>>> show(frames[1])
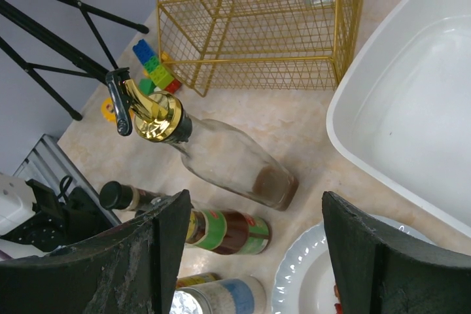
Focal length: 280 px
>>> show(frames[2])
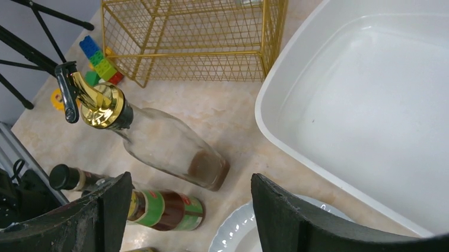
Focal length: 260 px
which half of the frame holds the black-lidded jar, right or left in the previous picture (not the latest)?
Left
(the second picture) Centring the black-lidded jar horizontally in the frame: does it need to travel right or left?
Right
